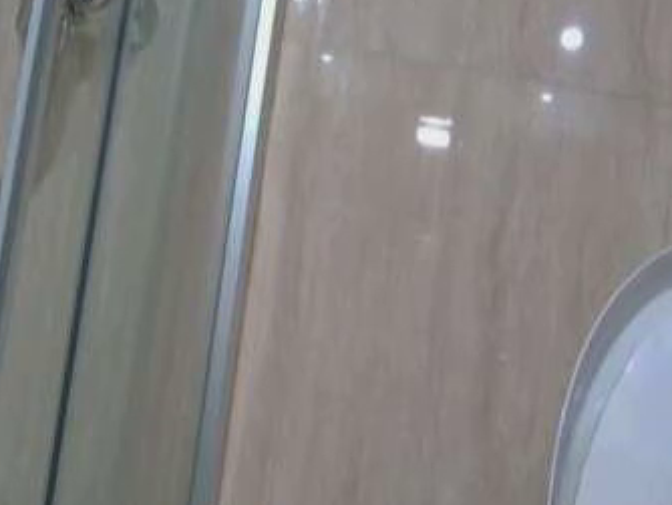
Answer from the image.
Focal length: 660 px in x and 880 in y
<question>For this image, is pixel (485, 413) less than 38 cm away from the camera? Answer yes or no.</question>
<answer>no</answer>
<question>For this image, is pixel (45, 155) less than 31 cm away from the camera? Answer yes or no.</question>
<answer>no</answer>
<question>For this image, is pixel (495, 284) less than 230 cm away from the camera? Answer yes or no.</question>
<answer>yes</answer>
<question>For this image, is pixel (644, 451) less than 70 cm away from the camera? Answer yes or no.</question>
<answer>yes</answer>
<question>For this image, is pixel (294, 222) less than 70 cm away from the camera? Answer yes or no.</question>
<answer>no</answer>
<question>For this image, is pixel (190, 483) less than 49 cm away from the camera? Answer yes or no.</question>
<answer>no</answer>
